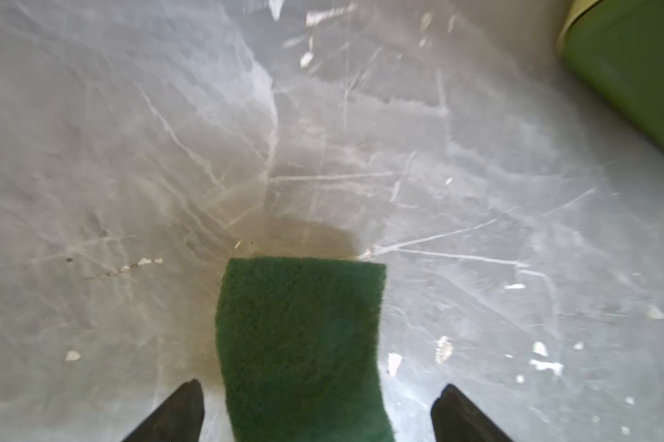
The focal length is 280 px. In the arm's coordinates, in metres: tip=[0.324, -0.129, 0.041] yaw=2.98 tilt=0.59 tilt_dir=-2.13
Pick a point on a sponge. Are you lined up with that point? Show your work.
Sponge: pixel (298, 309)
Where the gripper would land: (306, 385)
Error right in the image ≈ -0.003 m
Error up in the image ≈ 0.027 m
Image right, in the arm's axes = (cos(yaw), sin(yaw)) = (cos(2.98), sin(2.98)) = (-0.987, 0.161)
Image up, in the arm's axes = (-sin(yaw), cos(yaw)) = (-0.161, -0.987)
Move = error right * image right + error up * image up = -0.003 * (-0.987, 0.161) + 0.027 * (-0.161, -0.987) = (-0.001, -0.027) m
New position = tip + move = (0.324, -0.129) + (-0.001, -0.027) = (0.323, -0.156) m
Distance to move = sqrt((-0.001)^2 + (-0.027)^2) = 0.027 m
Lined up (within 0.02 m)? 0.027 >= 0.02, so no
